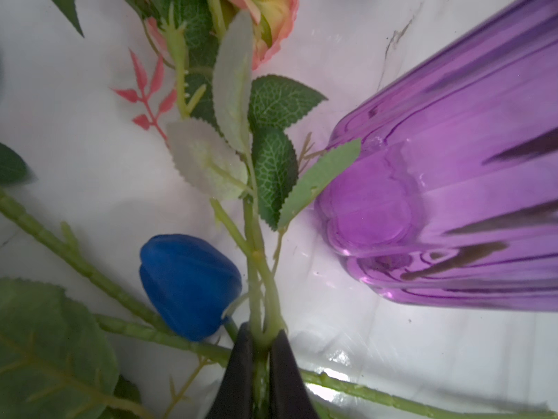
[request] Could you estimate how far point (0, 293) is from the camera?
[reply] 64 millimetres
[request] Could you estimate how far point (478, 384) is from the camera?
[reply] 159 millimetres
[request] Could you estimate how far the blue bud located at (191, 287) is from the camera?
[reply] 82 millimetres
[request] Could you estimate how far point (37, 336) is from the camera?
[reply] 68 millimetres
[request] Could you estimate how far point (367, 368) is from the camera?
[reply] 135 millimetres
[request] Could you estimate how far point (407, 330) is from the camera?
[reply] 148 millimetres
